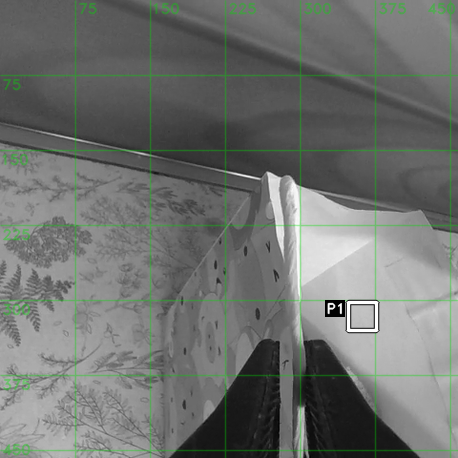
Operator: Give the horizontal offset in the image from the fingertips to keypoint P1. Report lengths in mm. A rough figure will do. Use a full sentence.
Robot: Laterally, keypoint P1 lies away from the gripper tips by 55 millimeters to the right.
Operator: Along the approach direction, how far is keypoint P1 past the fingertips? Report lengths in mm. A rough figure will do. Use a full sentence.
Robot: Ignoring sideways offset, keypoint P1 is ahead of the fingertips along the approach axis by 156 millimeters.
